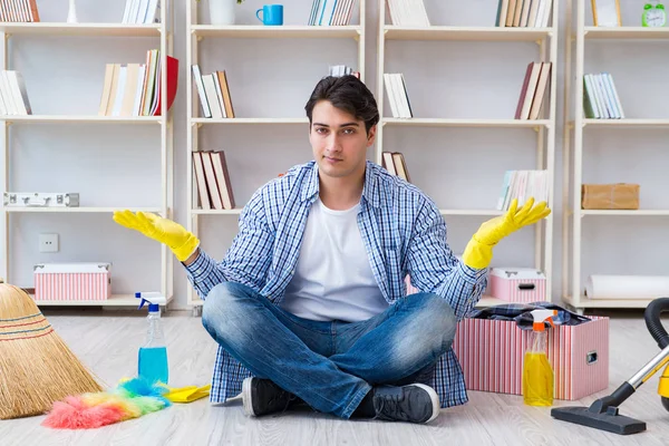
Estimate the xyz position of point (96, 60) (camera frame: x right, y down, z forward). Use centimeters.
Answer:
(-114, -78, 424)

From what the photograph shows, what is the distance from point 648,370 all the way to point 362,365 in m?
0.67

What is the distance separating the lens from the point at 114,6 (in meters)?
4.21

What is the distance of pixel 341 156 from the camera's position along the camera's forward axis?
7.32ft

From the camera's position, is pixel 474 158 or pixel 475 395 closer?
pixel 475 395

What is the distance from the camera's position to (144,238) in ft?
14.1

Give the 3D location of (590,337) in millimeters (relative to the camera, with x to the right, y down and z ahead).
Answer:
(715, 319, 2475)

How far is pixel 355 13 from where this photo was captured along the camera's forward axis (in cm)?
423

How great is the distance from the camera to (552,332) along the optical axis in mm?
2395

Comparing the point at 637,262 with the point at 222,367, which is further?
the point at 637,262

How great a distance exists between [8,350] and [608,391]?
5.38 feet

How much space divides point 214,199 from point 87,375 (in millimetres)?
1782

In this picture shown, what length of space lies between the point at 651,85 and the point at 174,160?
7.64ft

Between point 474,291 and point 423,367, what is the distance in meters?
0.23

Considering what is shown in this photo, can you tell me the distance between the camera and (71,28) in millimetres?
4004

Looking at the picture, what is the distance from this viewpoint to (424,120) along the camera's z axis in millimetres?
3949

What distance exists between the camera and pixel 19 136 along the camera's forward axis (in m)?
4.26

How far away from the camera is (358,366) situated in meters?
2.13

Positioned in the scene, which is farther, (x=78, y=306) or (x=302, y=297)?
(x=78, y=306)

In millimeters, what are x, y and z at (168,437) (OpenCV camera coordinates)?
(-374, 485, 2002)

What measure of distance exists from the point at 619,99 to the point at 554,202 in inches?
22.4
